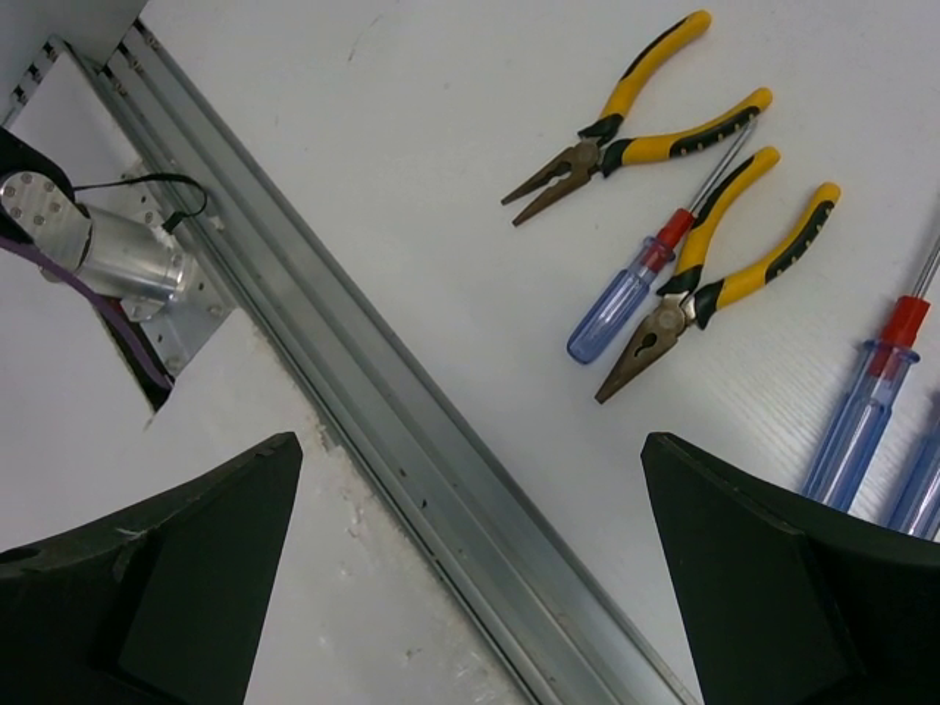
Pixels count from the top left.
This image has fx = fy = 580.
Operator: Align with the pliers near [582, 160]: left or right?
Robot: right
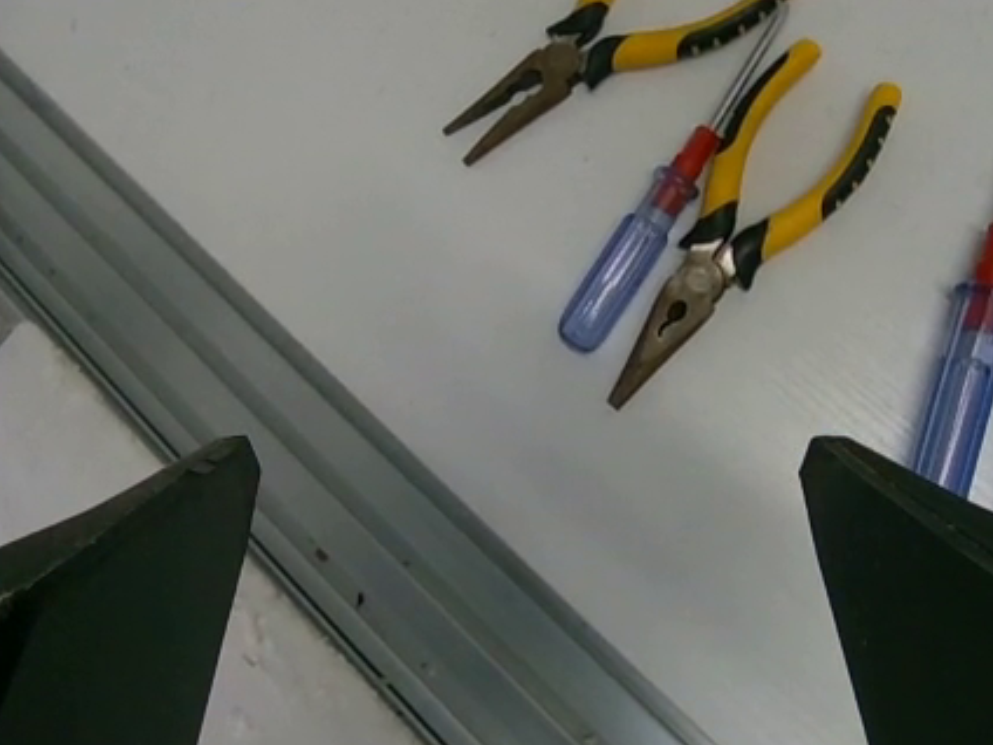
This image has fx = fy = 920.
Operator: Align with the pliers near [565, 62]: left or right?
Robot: right
